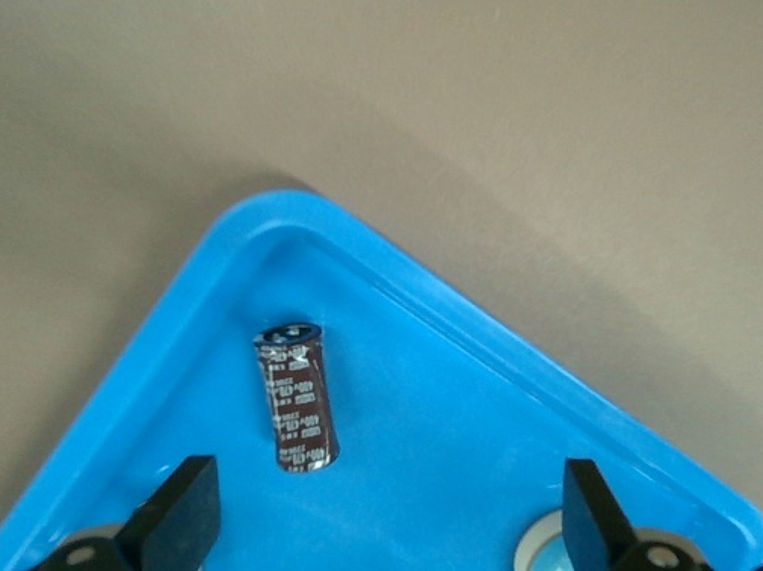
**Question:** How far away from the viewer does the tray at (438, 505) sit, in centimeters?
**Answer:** About 30.2 centimeters.

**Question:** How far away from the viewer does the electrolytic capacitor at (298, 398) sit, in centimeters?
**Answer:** About 25.5 centimeters.

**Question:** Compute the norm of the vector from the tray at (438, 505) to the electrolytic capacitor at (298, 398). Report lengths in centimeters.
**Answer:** About 10.2 centimeters.

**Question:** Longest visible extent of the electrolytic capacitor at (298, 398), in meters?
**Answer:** About 0.066 meters.

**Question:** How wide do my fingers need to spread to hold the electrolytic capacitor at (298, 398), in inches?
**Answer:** About 1.0 inches.

